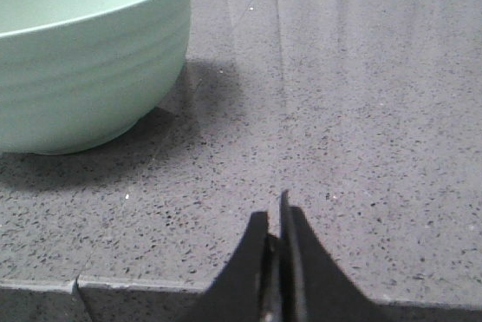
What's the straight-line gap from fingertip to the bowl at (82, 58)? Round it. 15 cm
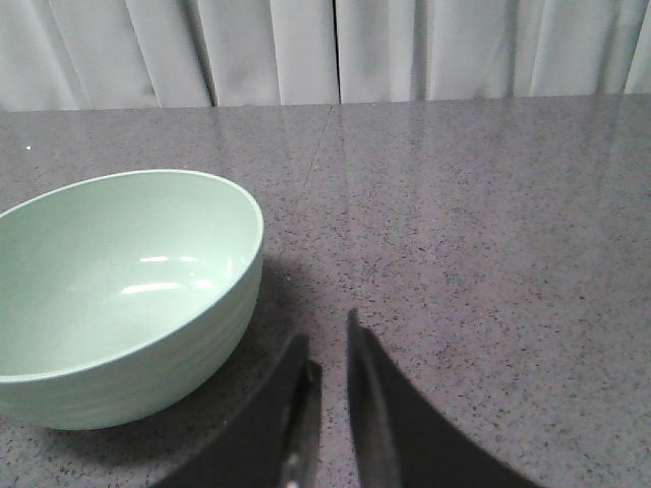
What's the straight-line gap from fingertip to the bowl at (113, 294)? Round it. 32 cm
